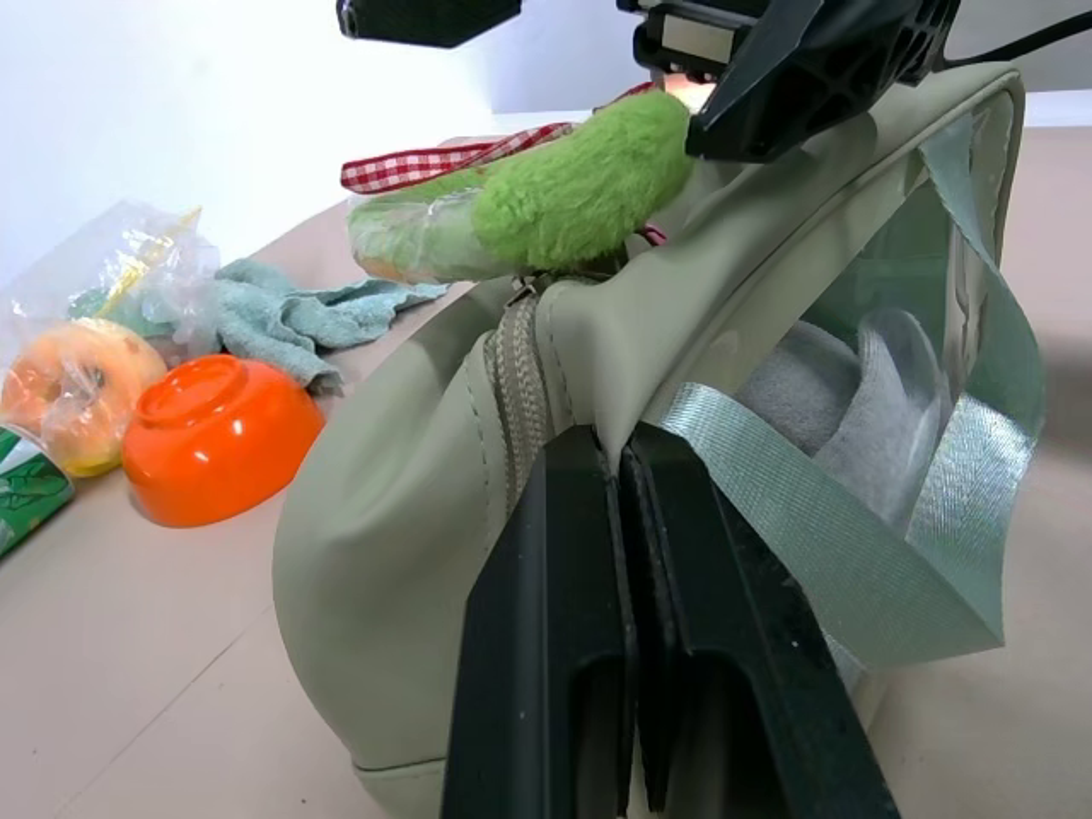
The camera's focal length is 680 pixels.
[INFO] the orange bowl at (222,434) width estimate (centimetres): 9.5
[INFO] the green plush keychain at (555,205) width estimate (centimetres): 2.2
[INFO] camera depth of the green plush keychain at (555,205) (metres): 0.114
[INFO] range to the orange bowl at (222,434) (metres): 0.333
